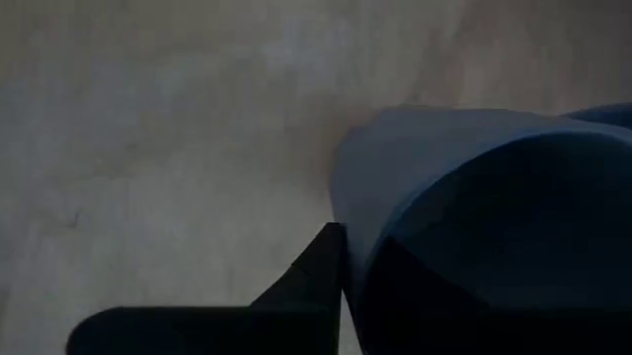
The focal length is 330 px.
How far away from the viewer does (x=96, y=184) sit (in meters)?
0.163

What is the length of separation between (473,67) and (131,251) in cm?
22.4

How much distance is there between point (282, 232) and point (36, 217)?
0.406 ft

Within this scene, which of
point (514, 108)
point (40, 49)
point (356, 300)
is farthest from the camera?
point (514, 108)

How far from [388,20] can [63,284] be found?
22.4 cm

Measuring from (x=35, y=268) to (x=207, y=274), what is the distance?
0.276 ft

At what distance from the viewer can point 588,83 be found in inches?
8.67

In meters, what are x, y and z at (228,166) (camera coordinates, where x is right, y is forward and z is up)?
(-0.047, 0.176, 0.006)

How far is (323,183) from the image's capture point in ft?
0.620

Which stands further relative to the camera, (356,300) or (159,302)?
(159,302)

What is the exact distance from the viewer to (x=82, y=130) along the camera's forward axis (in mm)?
157

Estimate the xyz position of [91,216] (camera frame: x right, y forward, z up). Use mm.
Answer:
(-115, 165, -20)

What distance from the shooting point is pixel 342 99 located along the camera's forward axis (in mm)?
182

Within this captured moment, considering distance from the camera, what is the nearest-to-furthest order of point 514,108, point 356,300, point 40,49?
point 356,300 → point 40,49 → point 514,108

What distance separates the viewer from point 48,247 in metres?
0.163

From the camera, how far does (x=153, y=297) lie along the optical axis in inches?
7.05

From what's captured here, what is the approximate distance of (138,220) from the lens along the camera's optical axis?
170 millimetres

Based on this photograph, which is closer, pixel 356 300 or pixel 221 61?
pixel 356 300

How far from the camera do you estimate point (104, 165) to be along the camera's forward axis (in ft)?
0.532

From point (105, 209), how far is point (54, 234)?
0.089ft

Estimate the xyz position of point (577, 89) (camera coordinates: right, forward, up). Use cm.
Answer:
(17.8, 21.9, 6.0)

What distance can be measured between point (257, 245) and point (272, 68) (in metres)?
0.099
